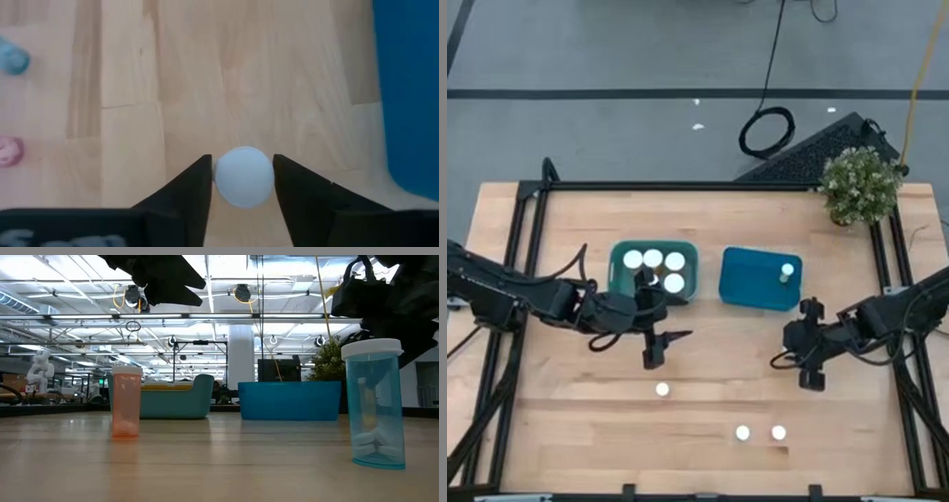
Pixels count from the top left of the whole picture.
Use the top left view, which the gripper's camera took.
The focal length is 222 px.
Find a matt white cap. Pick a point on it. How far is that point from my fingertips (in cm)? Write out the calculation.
Where the fingertips would meet: at (242, 162), depth ≈ 10.9 cm
Matt white cap: at (244, 176), depth ≈ 9.3 cm
Forward = object depth − fingertip depth = 9.3 − 10.9 = -1.6 cm
Right of the fingertips ≈ -0.1 cm
Down from the fingertips ≈ 0.3 cm
Distance = √(forward² + right² + down²) = √((-1.6)² + (-0.1)² + 0.3²) = 1.6 cm
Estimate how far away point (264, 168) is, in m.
0.093
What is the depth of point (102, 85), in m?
0.170
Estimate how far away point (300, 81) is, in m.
0.166
